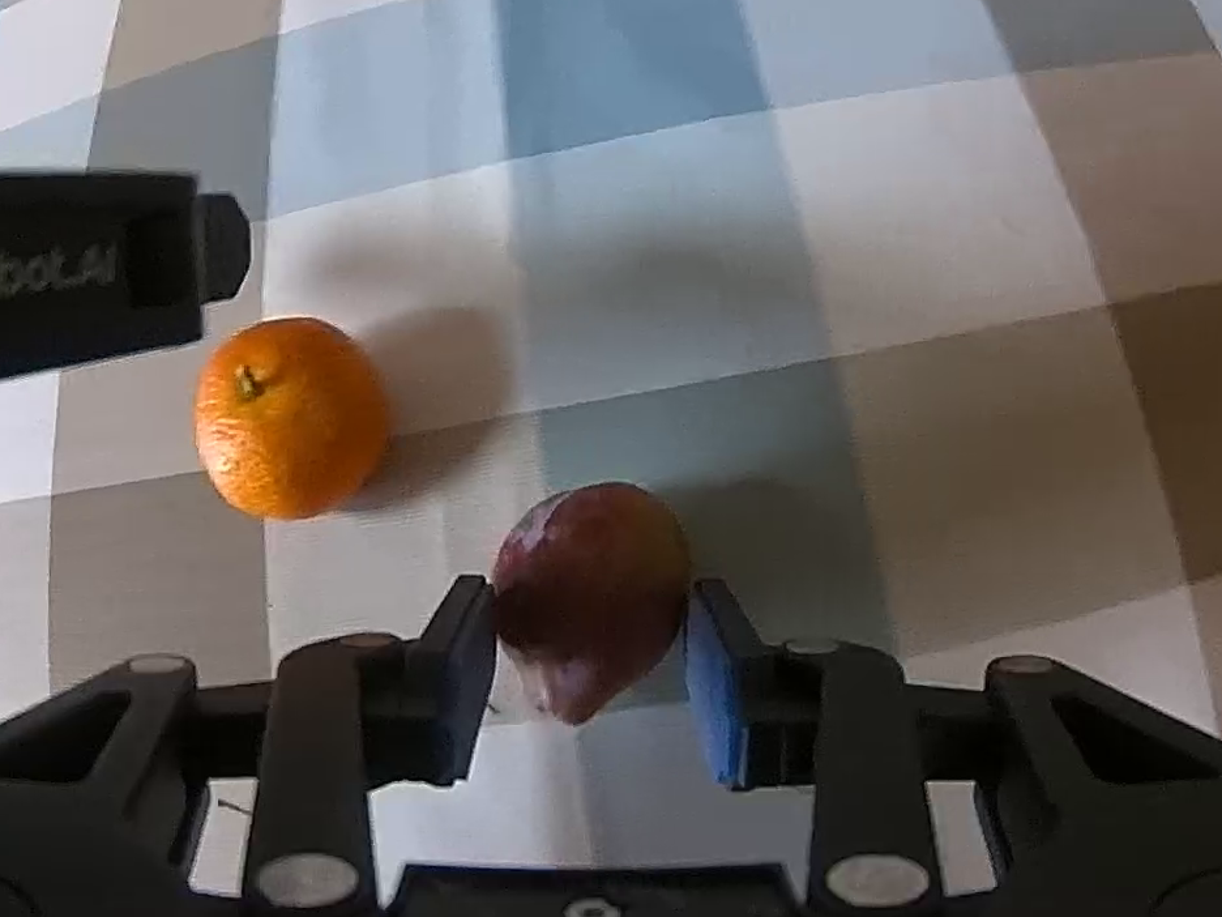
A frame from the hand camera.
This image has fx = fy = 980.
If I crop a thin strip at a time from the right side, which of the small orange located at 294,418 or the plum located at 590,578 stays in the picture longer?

The small orange

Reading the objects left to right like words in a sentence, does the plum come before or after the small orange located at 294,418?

After

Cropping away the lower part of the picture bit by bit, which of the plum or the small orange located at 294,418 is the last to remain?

The small orange

